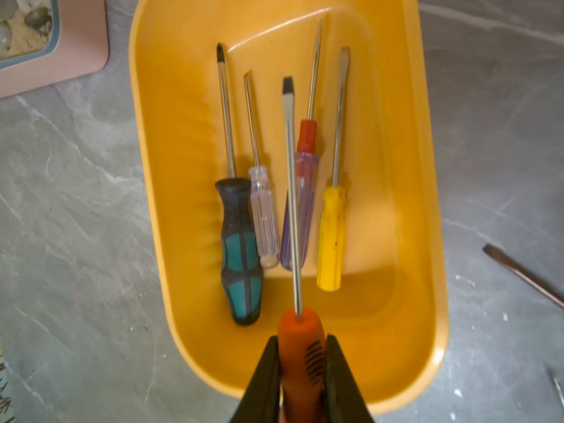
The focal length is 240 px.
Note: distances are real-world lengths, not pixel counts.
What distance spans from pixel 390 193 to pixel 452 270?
2.55 inches

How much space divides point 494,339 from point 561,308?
42 mm

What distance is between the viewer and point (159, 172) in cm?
17.5

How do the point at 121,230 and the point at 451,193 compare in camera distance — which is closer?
the point at 451,193

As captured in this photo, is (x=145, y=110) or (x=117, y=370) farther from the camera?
(x=117, y=370)

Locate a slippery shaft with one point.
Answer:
(292, 183)

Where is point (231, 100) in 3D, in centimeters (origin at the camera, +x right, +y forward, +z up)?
(-4.3, 20.6, 8.9)

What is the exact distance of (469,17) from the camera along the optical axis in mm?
147

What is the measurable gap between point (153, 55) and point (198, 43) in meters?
0.037

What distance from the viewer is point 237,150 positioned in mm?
208

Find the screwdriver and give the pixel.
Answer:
(295,257)

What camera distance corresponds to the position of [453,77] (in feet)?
0.497

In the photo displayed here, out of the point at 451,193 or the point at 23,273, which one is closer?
the point at 451,193

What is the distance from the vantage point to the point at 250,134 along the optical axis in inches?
7.89

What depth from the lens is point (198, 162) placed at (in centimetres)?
20.4

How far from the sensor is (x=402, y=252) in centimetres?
16.5

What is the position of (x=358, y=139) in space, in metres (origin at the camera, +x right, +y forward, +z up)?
(0.057, 0.172, 0.050)

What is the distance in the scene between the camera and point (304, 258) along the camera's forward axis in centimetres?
19.5

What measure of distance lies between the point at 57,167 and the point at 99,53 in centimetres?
13.7
